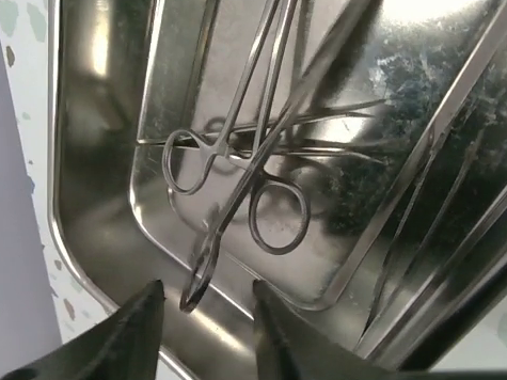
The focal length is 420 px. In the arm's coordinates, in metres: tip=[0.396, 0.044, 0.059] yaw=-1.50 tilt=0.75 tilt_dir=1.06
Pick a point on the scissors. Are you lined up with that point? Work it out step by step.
Scissors: at (207, 249)
Where the gripper would land if lowered straight down: (273, 240)
Gap right in the image: about -0.037 m
Gap up in the image: about -0.018 m
Image right, in the arm's axes = (cos(yaw), sin(yaw)) = (cos(-1.50), sin(-1.50)) = (0.071, -0.997)
Image up, in the arm's axes = (-sin(yaw), cos(yaw)) = (0.997, 0.071)
Move = gap right * image right + gap up * image up = -0.037 * (0.071, -0.997) + (-0.018) * (0.997, 0.071) = (-0.021, 0.036) m
Goal = tip + move = (0.396, 0.044) + (-0.021, 0.036) = (0.375, 0.080) m
Distance to move = sqrt((-0.021)^2 + 0.036^2) = 0.042 m
Lined up (within 0.02 m)? 0.042 >= 0.02, so no
